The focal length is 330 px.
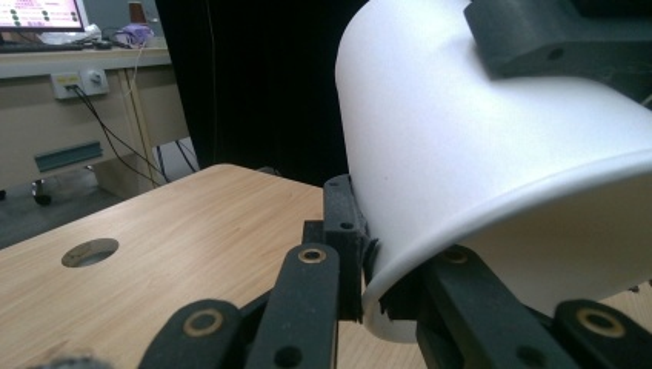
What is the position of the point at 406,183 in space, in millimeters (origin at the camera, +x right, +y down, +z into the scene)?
(18, 0, 74)

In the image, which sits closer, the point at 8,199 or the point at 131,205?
the point at 131,205

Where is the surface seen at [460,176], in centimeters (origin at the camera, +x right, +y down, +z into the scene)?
(2.5, -0.2, 6.3)

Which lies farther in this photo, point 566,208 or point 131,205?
point 131,205

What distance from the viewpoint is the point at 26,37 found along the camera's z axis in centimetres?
132.4

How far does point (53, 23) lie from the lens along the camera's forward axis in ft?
4.49

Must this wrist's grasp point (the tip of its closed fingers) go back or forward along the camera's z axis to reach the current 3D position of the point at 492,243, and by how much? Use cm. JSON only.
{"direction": "forward", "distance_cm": 3.4}

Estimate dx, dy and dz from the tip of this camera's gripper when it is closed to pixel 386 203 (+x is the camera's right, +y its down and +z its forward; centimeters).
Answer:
(0.5, -0.3, -3.5)

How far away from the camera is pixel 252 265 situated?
320 millimetres

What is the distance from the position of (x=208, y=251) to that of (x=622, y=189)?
1.065 feet

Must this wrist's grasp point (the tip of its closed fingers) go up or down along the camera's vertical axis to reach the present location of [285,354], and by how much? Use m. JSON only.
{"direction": "down", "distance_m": 0.018}

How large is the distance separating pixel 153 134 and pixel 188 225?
1266 mm

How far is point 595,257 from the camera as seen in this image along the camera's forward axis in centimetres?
11.9

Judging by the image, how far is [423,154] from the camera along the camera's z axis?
7.1cm

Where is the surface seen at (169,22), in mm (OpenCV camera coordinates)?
(-553, -575, 1171)

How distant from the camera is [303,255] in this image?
0.07m

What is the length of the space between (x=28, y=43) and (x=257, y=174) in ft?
4.24

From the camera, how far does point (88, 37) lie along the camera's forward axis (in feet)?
4.59

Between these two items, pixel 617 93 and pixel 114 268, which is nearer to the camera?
pixel 617 93

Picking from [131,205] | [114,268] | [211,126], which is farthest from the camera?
[211,126]

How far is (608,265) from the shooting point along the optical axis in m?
0.12

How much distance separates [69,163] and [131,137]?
241 millimetres

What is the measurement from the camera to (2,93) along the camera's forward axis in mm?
1046

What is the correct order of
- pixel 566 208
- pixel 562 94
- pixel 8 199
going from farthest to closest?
1. pixel 8 199
2. pixel 566 208
3. pixel 562 94

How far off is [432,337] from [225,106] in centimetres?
136.7

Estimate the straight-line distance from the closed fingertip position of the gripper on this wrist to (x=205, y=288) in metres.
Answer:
0.23

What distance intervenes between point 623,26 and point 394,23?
5.3cm
